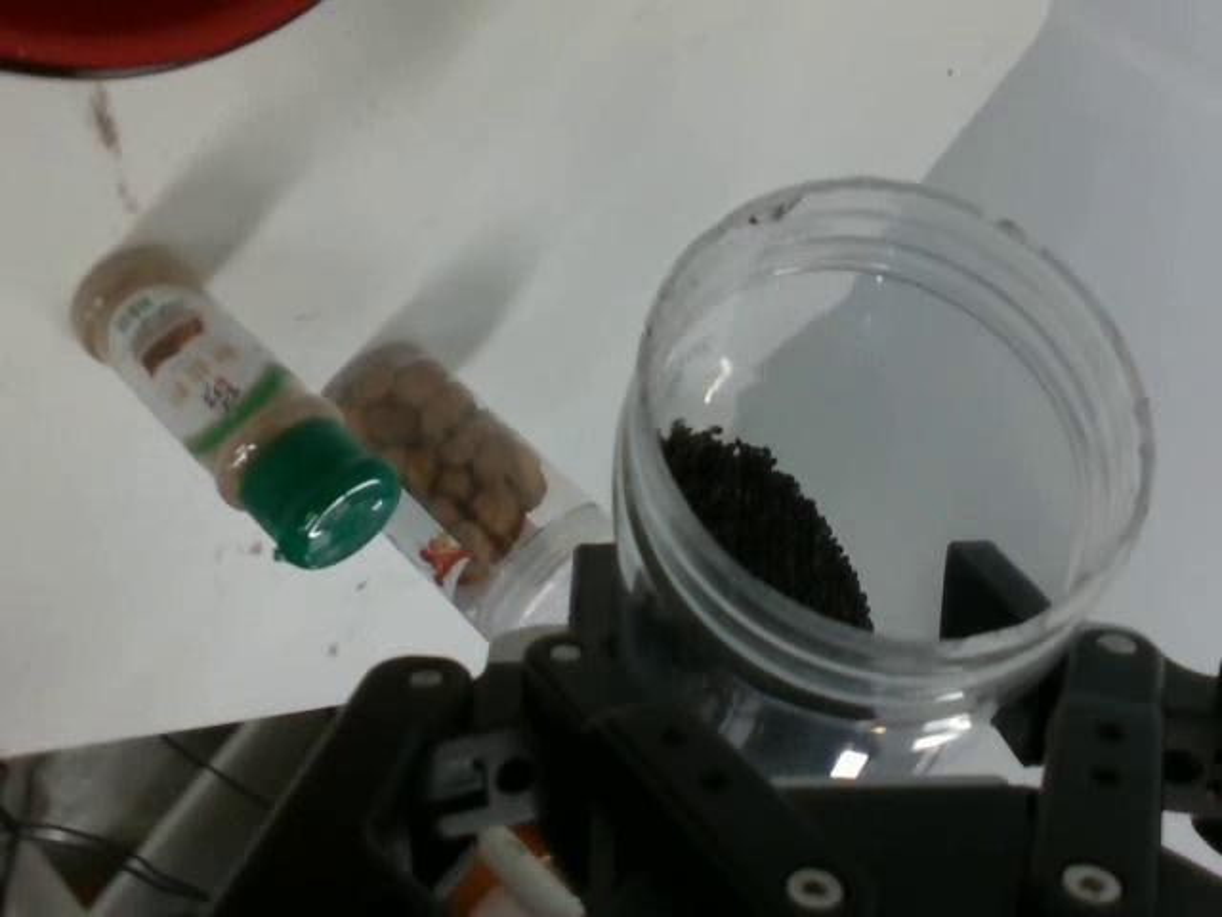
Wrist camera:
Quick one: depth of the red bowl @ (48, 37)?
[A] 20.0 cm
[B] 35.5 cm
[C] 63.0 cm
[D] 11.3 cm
A
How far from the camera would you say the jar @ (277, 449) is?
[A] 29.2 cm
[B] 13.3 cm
A
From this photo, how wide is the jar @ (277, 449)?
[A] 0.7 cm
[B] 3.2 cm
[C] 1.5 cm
B
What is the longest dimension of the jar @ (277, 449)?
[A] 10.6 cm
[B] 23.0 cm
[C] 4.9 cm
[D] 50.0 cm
A
